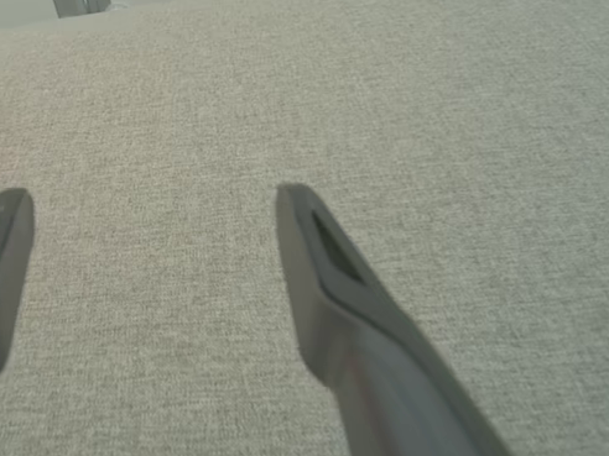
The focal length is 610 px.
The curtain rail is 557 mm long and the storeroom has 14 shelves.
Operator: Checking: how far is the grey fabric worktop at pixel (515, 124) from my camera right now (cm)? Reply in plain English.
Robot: It's roughly 28.3 cm from the lens.
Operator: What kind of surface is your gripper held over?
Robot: A plain, pale woven fabric
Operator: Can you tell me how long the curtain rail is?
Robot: The curtain rail is 557 mm long.
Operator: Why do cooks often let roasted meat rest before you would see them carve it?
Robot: Resting helps the meat hold on to its juices when it is cut.
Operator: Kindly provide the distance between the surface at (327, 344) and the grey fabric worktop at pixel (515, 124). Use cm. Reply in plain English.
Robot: Best guess: 21.8 cm.
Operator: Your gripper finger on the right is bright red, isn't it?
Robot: Grey
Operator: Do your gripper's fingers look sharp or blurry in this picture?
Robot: Blurry
